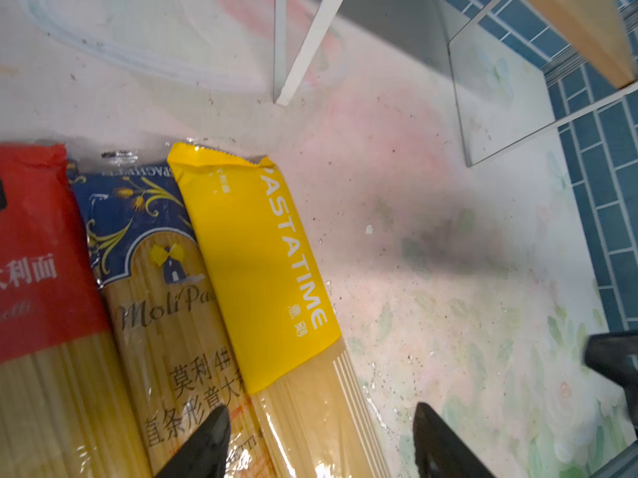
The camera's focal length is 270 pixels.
Question: depth from camera for the point at <262, 305>
Measure in inches.
Answer: about 7 inches

Question: Depth reading at the point at <268, 448>? Measure in inches.
Answer: about 6 inches

Question: depth from camera for the point at <273, 180>
Measure in inches.
Answer: about 8 inches

Question: Estimate the camera's range to the point at <634, 349>. Measure in inches.
Answer: about 4 inches

Question: Could you tell me how far apart the point at <593, 238> and the point at <213, 449> really are? Measure in inches.
Answer: about 31 inches

Question: How far does the point at <257, 18> sit from the point at <268, 448>? Measure in inches.
Answer: about 14 inches

Question: How far is the point at <257, 18> from where the picture was taken? Measure in inches.
Answer: about 11 inches

